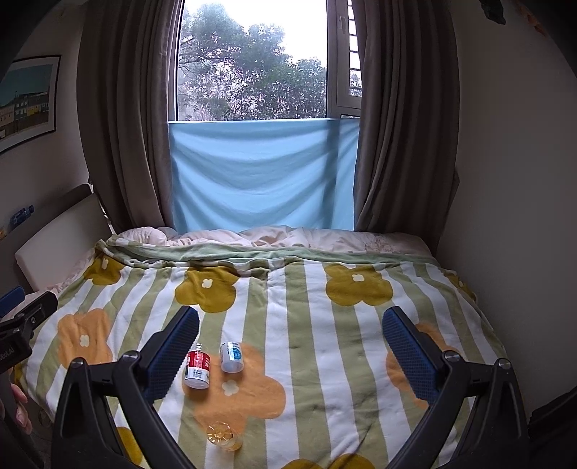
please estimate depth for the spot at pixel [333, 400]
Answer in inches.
17.2 in
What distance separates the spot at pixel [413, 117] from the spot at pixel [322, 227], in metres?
0.795 m
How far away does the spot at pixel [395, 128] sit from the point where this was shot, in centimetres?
76.4 cm
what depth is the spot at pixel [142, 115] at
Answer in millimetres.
790 mm
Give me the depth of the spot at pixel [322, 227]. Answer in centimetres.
129.4 cm
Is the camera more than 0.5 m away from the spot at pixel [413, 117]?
yes
